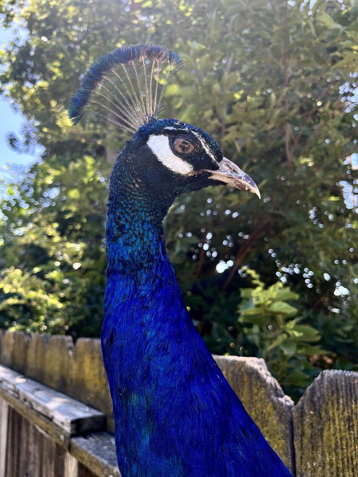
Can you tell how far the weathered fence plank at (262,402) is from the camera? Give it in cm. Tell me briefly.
In camera coordinates, the weathered fence plank at (262,402) has a depth of 58.9 cm.

